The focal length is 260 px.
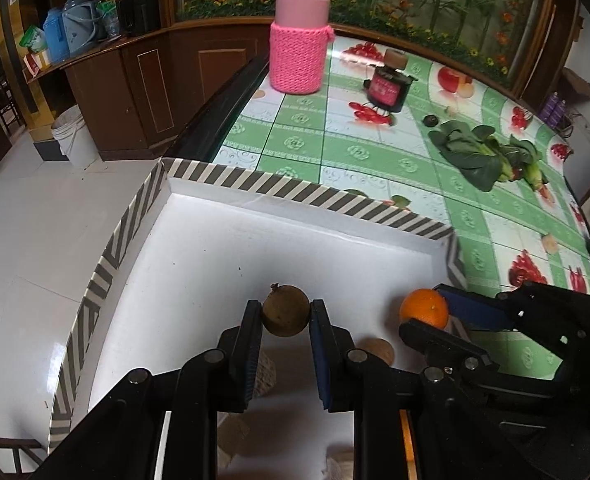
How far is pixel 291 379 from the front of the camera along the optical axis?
0.428 ft

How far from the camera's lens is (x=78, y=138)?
103.9 cm

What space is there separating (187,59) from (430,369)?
134.7cm

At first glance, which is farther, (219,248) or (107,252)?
(219,248)

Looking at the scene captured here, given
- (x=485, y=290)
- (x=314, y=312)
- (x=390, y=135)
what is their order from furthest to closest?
(x=390, y=135)
(x=485, y=290)
(x=314, y=312)

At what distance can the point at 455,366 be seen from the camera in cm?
9.2

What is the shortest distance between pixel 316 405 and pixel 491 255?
0.219 metres

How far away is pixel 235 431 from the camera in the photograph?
0.306ft

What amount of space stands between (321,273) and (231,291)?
2.34 inches

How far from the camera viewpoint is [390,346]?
131 mm

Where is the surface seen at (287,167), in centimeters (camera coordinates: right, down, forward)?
(-0.6, -6.7, 23.0)

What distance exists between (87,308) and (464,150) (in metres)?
0.402

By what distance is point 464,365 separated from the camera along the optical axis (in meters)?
0.084

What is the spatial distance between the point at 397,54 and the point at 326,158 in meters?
0.197

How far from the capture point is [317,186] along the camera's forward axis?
0.161 m

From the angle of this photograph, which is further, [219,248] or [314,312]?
[219,248]

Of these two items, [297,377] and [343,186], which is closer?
[297,377]

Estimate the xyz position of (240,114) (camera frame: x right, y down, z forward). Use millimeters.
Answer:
(-62, -145, 265)

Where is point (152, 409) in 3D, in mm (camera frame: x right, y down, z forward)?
(-43, 52, 56)

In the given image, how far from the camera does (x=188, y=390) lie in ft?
0.196

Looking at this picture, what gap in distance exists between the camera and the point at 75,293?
2.659 feet

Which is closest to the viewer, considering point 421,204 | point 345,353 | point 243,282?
point 345,353

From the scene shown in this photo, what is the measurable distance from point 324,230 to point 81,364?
18.4 centimetres
